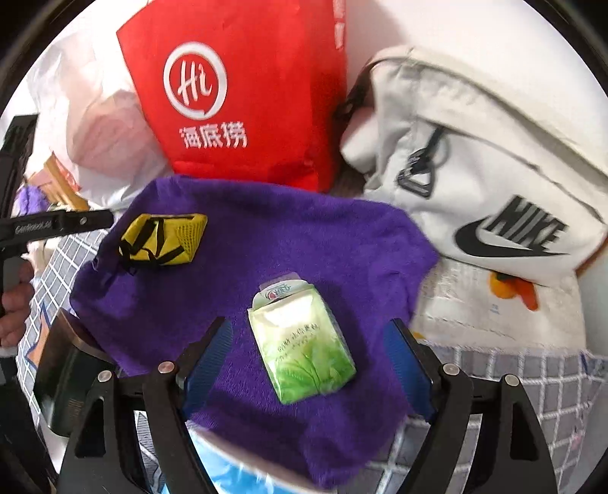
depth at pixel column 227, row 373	0.158 m
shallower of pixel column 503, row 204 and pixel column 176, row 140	pixel column 503, row 204
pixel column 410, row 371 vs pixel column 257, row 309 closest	pixel column 410, row 371
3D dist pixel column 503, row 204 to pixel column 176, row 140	0.342 m
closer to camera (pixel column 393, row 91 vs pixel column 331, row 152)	pixel column 393, row 91
